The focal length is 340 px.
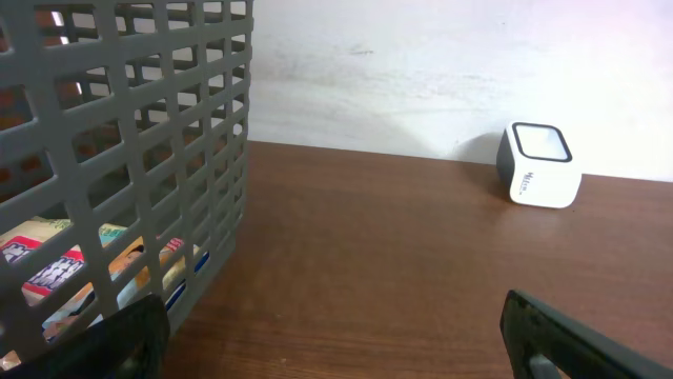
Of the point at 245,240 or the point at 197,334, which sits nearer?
the point at 197,334

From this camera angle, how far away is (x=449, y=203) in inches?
19.36

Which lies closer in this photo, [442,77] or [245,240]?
[245,240]

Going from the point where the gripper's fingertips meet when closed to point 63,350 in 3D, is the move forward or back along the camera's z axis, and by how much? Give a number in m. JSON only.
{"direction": "back", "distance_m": 0.031}

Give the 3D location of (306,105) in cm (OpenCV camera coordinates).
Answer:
(-5.7, -15.2, 61.2)

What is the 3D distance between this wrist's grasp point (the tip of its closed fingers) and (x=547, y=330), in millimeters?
52

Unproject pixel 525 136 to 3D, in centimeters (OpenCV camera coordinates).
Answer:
(28.5, -8.3, 51.7)

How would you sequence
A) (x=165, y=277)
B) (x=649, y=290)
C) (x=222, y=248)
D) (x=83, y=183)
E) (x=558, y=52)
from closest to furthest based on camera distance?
(x=83, y=183), (x=165, y=277), (x=222, y=248), (x=649, y=290), (x=558, y=52)

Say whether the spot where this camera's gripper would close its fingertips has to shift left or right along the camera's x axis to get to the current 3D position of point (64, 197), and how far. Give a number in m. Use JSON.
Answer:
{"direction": "left", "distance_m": 0.107}

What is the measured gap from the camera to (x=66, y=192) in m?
0.13

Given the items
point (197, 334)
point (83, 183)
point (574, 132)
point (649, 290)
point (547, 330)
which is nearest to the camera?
point (547, 330)

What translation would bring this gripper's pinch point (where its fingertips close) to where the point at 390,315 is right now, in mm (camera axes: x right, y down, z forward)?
(49, 80, 216)

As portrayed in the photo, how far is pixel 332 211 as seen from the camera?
0.46 m

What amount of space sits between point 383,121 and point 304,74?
6.30 inches

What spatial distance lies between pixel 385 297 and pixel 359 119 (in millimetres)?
365

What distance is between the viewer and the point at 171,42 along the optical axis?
183 mm

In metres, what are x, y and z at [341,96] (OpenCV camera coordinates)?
(0.005, -0.165, 0.596)

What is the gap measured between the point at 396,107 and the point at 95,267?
0.52m

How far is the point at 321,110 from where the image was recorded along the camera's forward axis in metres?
0.61

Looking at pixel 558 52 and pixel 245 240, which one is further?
pixel 558 52

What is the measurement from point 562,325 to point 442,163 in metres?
0.56

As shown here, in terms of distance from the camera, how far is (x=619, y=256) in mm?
405

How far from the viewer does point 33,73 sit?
0.370ft

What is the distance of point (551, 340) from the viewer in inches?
2.92

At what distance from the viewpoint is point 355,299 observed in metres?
0.33

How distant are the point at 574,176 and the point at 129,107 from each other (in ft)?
1.72

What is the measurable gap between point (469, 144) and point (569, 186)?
181 millimetres
